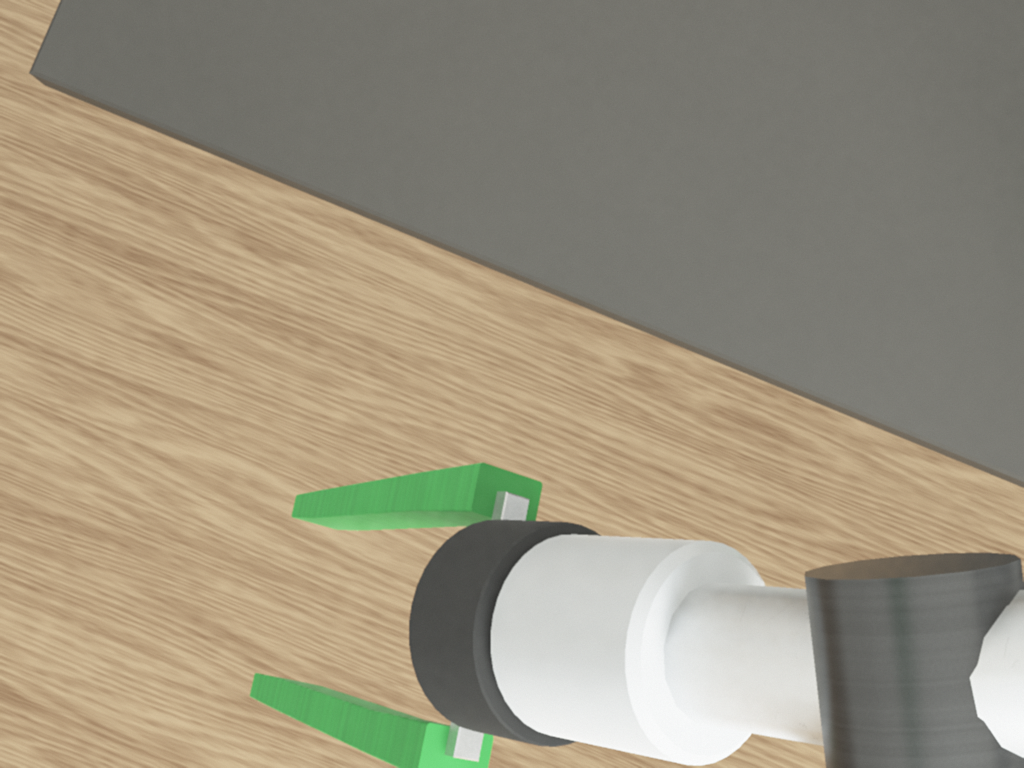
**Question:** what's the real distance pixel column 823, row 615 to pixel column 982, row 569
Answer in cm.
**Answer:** 3.9 cm

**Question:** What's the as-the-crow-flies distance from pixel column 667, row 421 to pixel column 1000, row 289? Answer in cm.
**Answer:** 86.6 cm

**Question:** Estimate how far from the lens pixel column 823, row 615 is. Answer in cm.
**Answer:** 34.6 cm

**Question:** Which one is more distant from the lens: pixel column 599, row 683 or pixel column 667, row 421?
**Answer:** pixel column 667, row 421

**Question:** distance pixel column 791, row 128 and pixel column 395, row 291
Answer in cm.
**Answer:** 90.4 cm

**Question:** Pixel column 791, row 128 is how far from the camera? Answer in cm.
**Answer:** 74.8 cm

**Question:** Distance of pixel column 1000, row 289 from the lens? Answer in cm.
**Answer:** 74.4 cm

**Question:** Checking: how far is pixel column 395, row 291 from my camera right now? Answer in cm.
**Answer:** 160.8 cm

